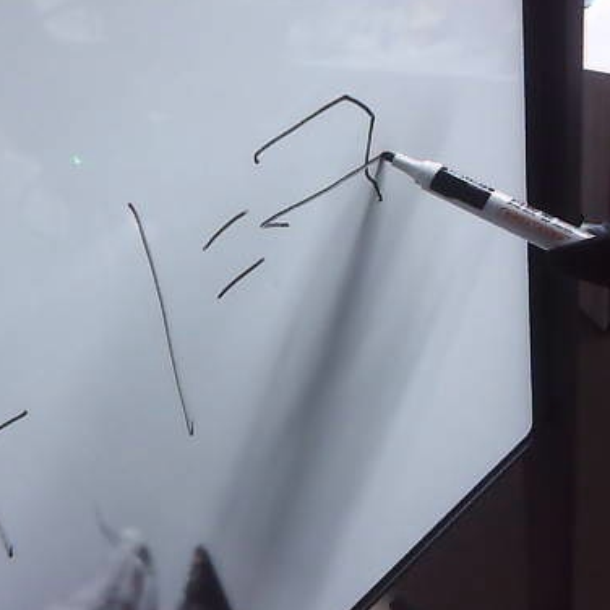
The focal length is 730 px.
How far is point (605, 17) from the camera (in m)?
1.029
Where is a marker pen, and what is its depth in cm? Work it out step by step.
Position in the image: (490, 205)
Endpoints: (383, 156), (571, 242)
Size in pixels = √((571 − 383)² + (242 − 156)²) = 207 px
True size ≈ 10.2 cm
Distance = focal length × true size ÷ size in pixels = 730 × 10.2 ÷ 207 = 36.0 cm
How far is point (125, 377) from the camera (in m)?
0.323
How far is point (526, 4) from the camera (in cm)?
41.3
